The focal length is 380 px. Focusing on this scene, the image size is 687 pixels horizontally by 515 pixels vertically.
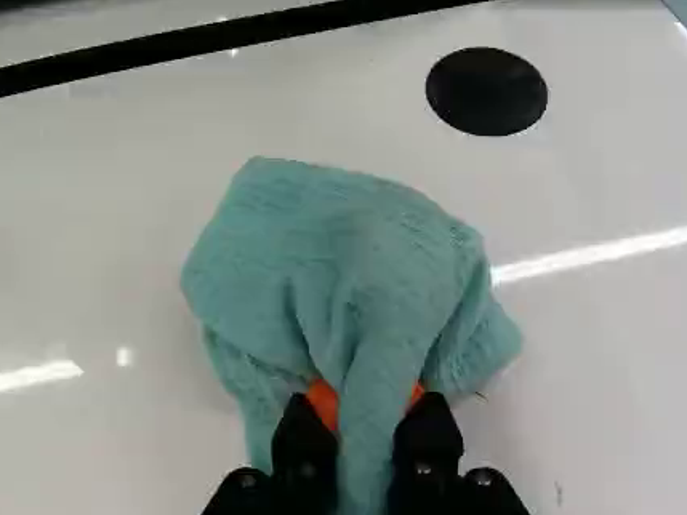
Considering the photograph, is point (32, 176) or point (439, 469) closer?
point (439, 469)

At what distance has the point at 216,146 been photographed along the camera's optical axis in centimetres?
29.4

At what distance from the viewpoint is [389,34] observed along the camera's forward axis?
342 mm

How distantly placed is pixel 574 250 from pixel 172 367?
0.834ft

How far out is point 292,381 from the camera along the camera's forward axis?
0.169 meters

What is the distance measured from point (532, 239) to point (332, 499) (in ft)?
0.662

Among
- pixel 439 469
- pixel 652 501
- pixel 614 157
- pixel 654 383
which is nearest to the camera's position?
pixel 439 469

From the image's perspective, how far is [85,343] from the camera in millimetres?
225

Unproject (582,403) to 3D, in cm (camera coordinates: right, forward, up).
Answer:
(13.1, 19.4, -8.0)

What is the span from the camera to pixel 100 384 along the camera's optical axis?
0.213m

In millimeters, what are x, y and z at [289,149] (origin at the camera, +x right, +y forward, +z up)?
(-38, 289, 75)

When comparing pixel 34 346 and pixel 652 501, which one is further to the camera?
pixel 34 346

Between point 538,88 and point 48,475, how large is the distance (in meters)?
0.401

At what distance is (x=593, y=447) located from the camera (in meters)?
0.183

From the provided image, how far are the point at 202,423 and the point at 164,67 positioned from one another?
28.1 centimetres

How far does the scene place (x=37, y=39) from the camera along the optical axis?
35.3 cm

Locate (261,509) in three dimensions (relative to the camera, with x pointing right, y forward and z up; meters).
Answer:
(-0.026, 0.109, -0.078)

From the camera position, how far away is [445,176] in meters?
0.272

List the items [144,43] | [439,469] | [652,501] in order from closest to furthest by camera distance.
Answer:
1. [439,469]
2. [652,501]
3. [144,43]

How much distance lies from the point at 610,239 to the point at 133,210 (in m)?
0.313

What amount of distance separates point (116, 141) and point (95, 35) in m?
0.118

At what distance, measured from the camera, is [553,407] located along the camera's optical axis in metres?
0.194

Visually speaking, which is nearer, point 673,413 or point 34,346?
point 673,413
